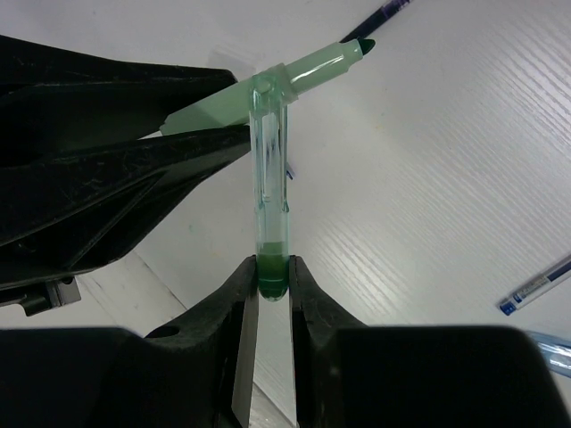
Please compare the point at (318, 220) and the point at (494, 128) and say which is nearer to the camera.
point at (494, 128)
Need to know the nearer one: the point at (36, 412) or the point at (537, 94).
point at (36, 412)
Is the point at (16, 98) nearer to the point the photo was taken from than the point at (180, 296)?
yes
How far away from the viewer does the point at (278, 74) sit? Answer in cm. Number only.
13.4
Length of the straight line joining the point at (16, 98) and the point at (278, 74)? Answer in cm. Number only.
8.3
Please give distance of the point at (318, 220) from the point at (36, 412). Answer in cm. Number only.
26.2
